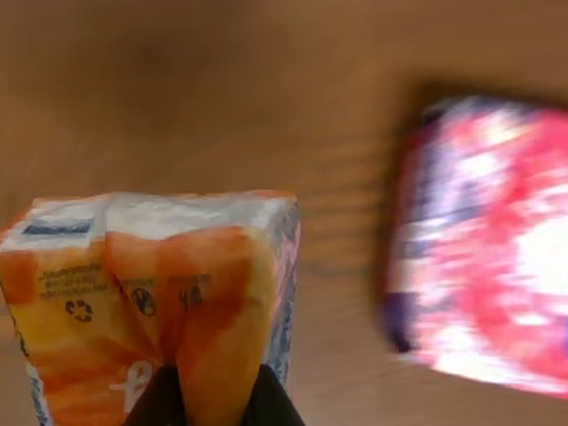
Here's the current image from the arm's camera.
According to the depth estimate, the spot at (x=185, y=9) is thirty-two centimetres from the camera.
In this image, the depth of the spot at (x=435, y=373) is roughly thirty-two centimetres.
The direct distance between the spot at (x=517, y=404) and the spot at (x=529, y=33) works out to twenty-one centimetres.
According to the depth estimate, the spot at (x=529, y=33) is thirty-five centimetres from the camera.
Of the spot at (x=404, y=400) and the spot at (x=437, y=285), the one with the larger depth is the spot at (x=404, y=400).
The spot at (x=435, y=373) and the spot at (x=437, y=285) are seven centimetres apart.
